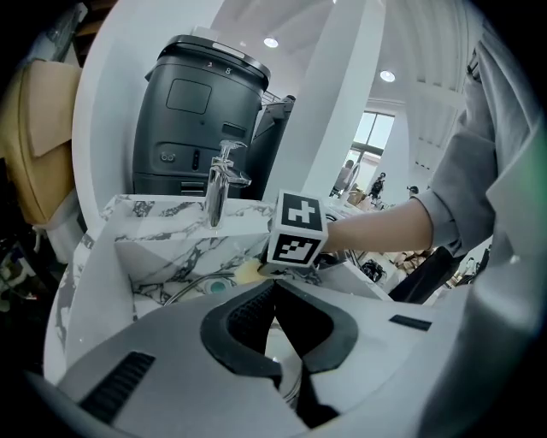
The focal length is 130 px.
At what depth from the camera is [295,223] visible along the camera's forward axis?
14.6cm

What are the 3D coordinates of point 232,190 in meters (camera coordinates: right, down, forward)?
(-0.219, -0.151, 0.694)

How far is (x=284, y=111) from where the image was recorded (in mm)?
757

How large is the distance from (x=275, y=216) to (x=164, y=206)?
0.254m

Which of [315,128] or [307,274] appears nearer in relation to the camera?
[307,274]

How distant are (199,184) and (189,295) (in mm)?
487

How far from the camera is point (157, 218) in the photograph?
0.230m

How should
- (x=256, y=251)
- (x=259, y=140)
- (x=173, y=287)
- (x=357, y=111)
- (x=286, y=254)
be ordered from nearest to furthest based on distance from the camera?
(x=286, y=254) → (x=173, y=287) → (x=256, y=251) → (x=357, y=111) → (x=259, y=140)

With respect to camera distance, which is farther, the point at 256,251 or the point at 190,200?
the point at 256,251

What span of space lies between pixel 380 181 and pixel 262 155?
4380 millimetres

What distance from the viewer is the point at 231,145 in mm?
199

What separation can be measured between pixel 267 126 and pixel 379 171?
172.41 inches

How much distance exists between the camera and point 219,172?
21.9 cm

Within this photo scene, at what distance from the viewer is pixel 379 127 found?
326.6 centimetres

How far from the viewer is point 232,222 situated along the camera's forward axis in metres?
0.319

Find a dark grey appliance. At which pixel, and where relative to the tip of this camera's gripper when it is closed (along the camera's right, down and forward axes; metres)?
(197, 112), offset (-0.308, -0.478, 0.282)

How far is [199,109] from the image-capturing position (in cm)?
39.0

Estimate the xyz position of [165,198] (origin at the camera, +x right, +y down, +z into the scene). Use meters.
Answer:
(-0.235, -0.040, 0.235)
